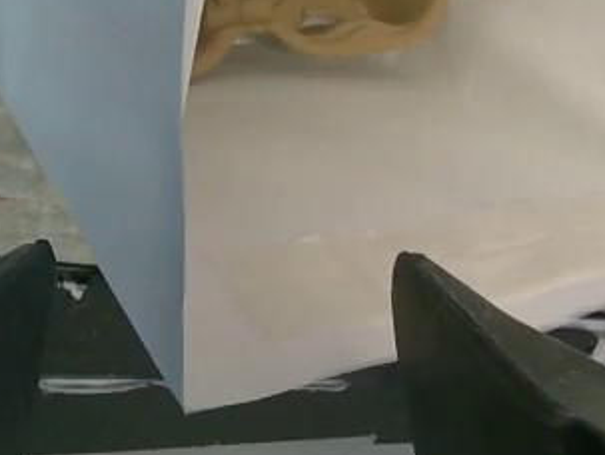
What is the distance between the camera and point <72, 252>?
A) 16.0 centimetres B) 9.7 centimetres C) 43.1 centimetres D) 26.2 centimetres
C
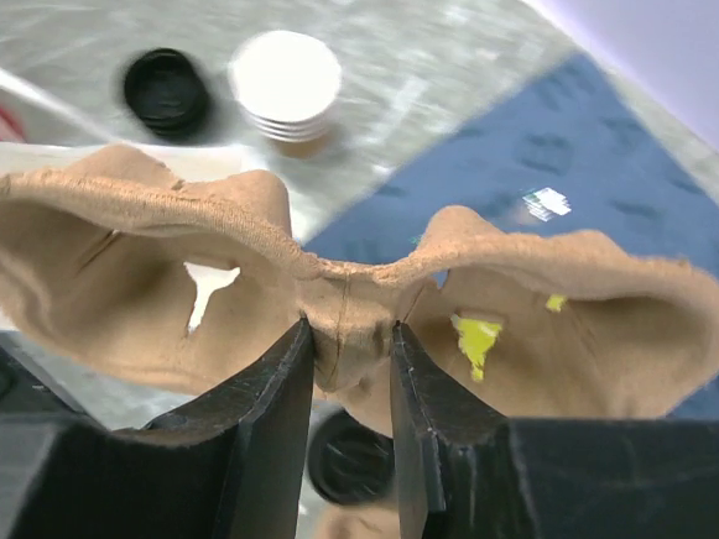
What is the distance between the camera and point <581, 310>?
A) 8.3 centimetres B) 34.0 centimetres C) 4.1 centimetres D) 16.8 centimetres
D
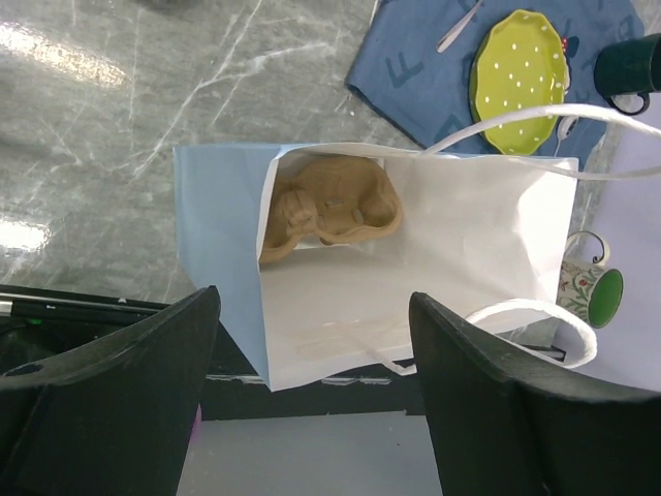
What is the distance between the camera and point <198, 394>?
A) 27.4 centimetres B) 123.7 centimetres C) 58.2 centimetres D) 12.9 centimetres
D
